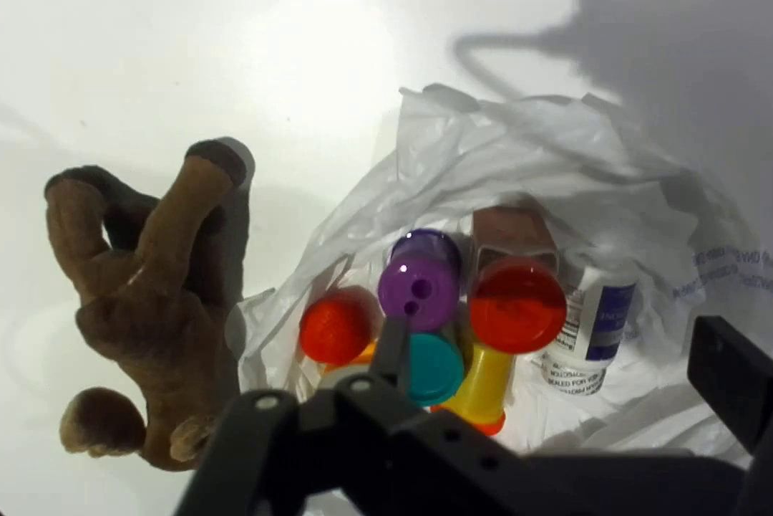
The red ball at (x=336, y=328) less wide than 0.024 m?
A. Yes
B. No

B. No

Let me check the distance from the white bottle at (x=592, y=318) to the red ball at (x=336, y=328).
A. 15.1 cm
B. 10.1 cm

A. 15.1 cm

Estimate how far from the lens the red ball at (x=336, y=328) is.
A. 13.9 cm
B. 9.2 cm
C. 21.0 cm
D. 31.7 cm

D. 31.7 cm

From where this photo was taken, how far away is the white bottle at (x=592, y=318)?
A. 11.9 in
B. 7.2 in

A. 11.9 in

